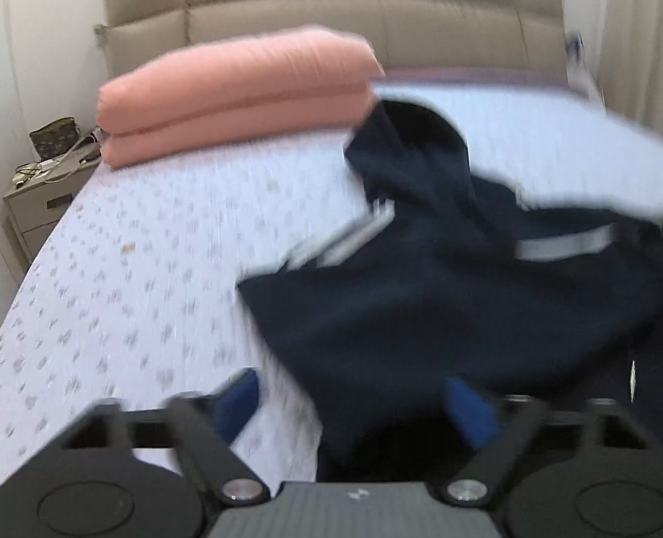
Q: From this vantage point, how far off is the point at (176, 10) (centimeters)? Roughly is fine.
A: 101
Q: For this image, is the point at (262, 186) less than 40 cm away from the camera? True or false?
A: False
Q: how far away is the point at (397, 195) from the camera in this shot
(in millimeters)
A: 465
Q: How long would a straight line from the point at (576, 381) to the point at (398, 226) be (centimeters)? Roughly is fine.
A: 25
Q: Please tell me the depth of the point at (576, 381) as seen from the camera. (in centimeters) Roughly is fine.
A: 24
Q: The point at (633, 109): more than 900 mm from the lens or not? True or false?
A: True
